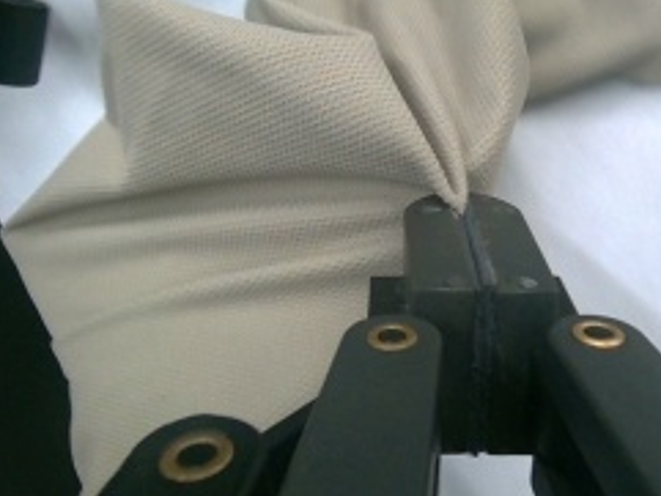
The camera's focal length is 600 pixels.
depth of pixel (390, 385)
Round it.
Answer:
It's 0.06m away.
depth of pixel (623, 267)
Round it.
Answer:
It's 0.12m away.
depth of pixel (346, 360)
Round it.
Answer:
It's 0.07m away.
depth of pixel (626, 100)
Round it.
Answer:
It's 0.14m away.
